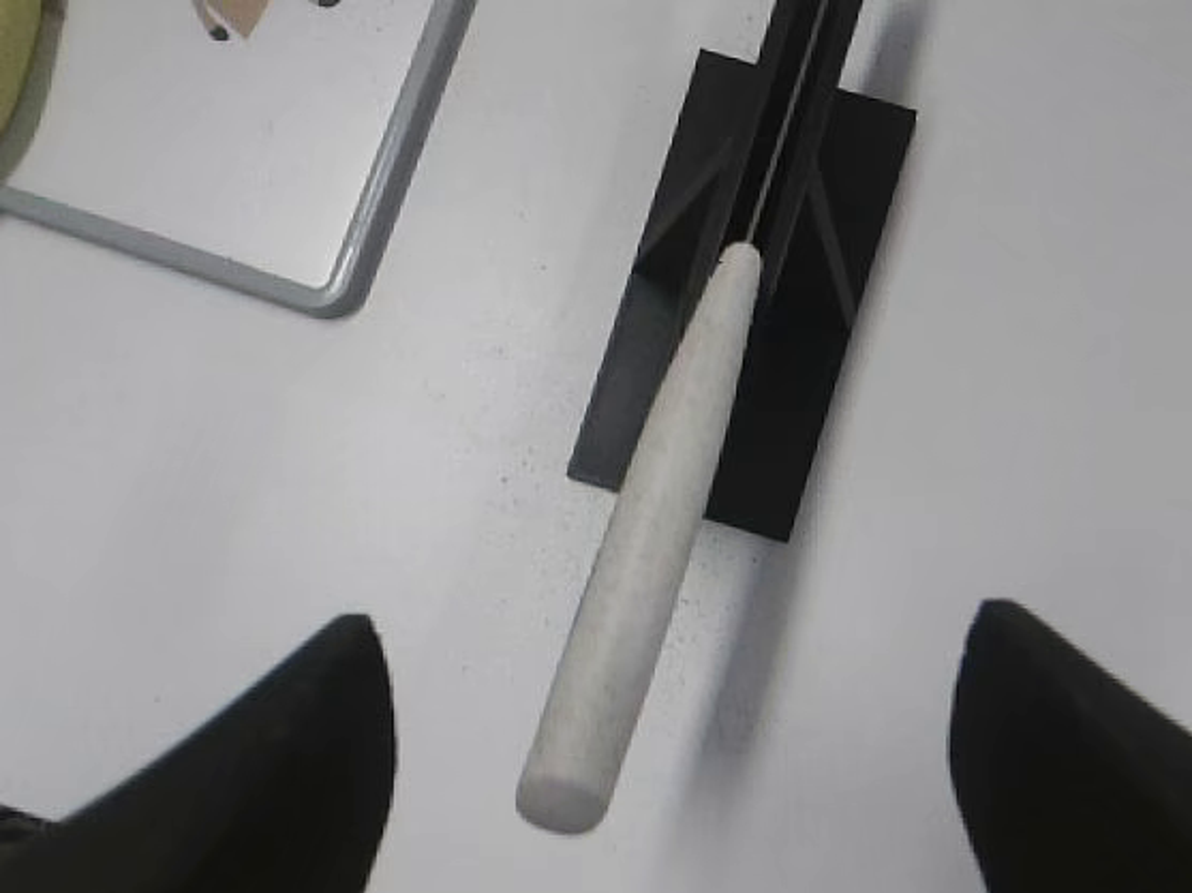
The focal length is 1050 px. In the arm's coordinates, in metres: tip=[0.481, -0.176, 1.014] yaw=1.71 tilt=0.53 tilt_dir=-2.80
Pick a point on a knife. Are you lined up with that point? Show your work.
Knife: at (634, 553)
Where the gripper would land: (749, 612)
Offset right in the image ≈ -0.018 m
Offset up in the image ≈ 0.018 m
Image right, in the arm's axes = (cos(yaw), sin(yaw)) = (cos(1.71), sin(1.71)) = (-0.139, 0.990)
Image up, in the arm's axes = (-sin(yaw), cos(yaw)) = (-0.990, -0.139)
Move = offset right * image right + offset up * image up = -0.018 * (-0.139, 0.990) + 0.018 * (-0.990, -0.139) = (-0.015, -0.020) m
Goal = tip + move = (0.481, -0.176) + (-0.015, -0.020) = (0.466, -0.196) m
Length of the move = sqrt((-0.015)^2 + (-0.020)^2) = 0.025 m
Lined up (within 0.02 m)? 0.025 >= 0.02, so no
